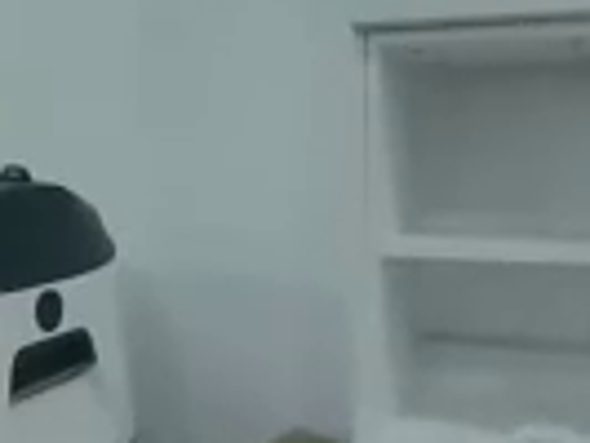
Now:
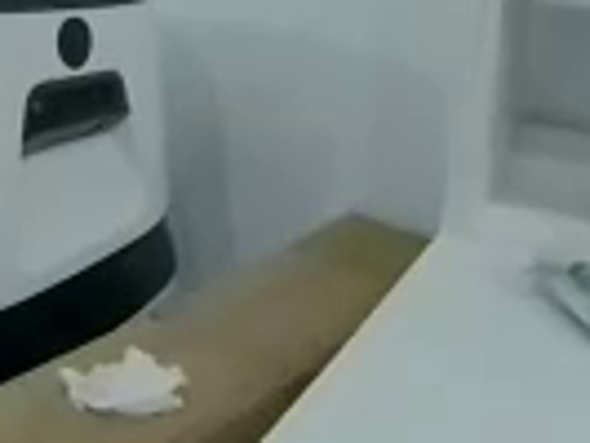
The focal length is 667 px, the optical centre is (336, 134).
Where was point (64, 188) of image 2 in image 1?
[47, 426]
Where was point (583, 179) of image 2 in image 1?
[483, 385]
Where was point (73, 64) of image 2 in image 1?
[49, 327]
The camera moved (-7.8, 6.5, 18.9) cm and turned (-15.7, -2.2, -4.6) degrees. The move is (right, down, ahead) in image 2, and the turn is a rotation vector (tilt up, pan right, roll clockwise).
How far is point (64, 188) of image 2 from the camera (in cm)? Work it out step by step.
In image 1: (47, 426)
Lens distortion: too large to triangulate
Estimated depth ≈ 70.3 cm
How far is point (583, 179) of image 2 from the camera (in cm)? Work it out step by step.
In image 1: (483, 385)
Lens distortion: too large to triangulate
Estimated depth ≈ 83.3 cm
